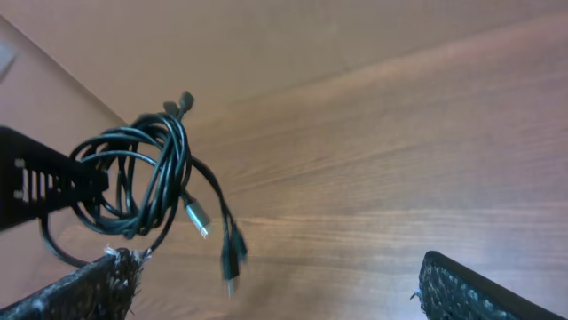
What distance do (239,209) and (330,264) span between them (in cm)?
22.5

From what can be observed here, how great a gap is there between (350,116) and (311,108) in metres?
0.11

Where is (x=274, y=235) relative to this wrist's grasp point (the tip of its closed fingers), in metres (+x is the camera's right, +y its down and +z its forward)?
(-0.011, 0.096, 0.399)

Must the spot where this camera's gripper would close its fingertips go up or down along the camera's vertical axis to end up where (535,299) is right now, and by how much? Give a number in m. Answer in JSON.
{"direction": "down", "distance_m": 0.109}

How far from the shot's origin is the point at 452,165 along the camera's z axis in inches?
16.49

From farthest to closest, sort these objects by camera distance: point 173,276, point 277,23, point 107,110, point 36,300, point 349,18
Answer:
point 107,110
point 277,23
point 349,18
point 173,276
point 36,300

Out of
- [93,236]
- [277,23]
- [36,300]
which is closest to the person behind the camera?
[36,300]

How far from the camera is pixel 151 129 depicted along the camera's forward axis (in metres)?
0.24

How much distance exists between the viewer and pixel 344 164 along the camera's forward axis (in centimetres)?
51.4

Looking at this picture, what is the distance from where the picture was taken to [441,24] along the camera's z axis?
558 mm

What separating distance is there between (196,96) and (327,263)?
25.25 inches

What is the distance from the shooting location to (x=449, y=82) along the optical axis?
51.5 cm

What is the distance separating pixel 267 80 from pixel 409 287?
579 millimetres

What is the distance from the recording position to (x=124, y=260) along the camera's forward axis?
86mm

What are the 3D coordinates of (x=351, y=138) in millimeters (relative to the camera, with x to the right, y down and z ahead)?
(133, -38, 545)

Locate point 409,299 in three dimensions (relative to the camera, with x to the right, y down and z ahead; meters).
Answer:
(0.154, 0.169, 0.344)

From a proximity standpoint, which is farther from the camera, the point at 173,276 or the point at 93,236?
the point at 93,236

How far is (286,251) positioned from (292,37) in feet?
1.51

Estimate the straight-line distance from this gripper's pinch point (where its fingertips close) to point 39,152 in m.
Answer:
0.20

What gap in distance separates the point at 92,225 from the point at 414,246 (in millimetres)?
363

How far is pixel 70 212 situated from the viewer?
90.6cm

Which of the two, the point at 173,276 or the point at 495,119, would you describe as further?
the point at 173,276

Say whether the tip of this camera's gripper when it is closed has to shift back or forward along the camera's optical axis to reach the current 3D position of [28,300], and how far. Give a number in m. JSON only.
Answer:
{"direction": "back", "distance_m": 0.034}

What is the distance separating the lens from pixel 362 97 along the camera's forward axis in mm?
602

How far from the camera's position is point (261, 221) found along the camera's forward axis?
52.6cm

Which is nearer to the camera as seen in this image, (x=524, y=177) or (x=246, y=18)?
(x=524, y=177)

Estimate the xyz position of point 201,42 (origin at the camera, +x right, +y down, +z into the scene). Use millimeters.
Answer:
(-196, -286, 707)
